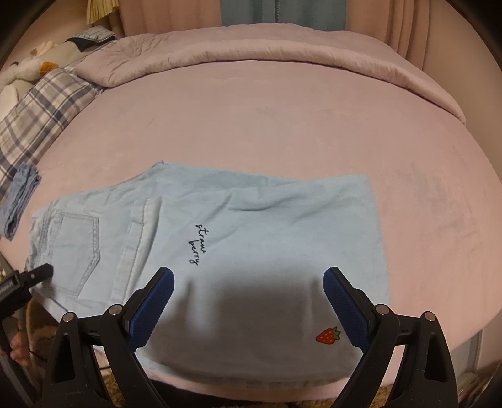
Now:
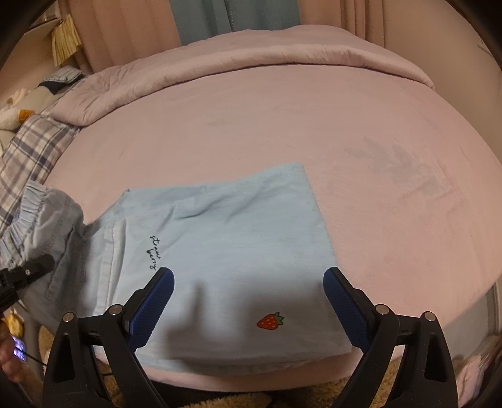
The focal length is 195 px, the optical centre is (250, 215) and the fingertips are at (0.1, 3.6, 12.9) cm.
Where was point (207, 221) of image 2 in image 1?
[268, 219]
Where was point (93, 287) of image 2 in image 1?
[108, 274]
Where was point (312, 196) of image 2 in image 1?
[376, 214]
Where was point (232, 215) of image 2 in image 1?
[299, 218]
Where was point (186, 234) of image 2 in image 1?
[242, 230]
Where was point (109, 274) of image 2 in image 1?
[133, 262]
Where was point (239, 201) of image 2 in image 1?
[311, 204]
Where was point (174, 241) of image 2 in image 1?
[225, 235]
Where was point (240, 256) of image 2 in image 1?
[303, 263]
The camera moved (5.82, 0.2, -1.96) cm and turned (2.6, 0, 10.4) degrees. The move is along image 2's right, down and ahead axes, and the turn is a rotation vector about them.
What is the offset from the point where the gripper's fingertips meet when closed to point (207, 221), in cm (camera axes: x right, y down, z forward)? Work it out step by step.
In image 1: (268, 219)
Lens distortion: small
Without the rotation = (268, 219) rotated by (-2.6, 0, -10.4) degrees = (269, 224)
Parallax in x = 269 - 207 = 62 px
Pixels from centre = 269 - 250 = 19 px
Depth = (focal length * move right - pixels from centre * move ahead) / parallax = (195 * 5.82 - 19 * (-1.96)) / 62 = (1134.9 - (-37.24)) / 62 = 1172.14 / 62 = 18.9 cm
Right of the camera = (x - centre x) * depth / focal length = (207 - 250) * 18.9 / 195 = -4.2 cm
Down from the camera = (y - centre y) * depth / focal length = (221 - 215) * 18.9 / 195 = 0.6 cm
Offset = (right, down, depth) - fingertips = (-4.2, 0.6, 18.9) - (0.1, 3.6, 12.9) = (-4.3, -3.0, 6.0) cm
Between the fingers? no
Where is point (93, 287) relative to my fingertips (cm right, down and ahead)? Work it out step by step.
In image 1: (108, 274)
Lens distortion: too large to triangulate
Estimated depth: about 16.1 cm
Right of the camera: about -18.4 cm
Down from the camera: about 8.4 cm
Offset = (right, down, depth) - fingertips = (-18.4, 8.4, 16.1) - (0.1, 3.6, 12.9) = (-18.5, 4.8, 3.2) cm
Between the fingers? no
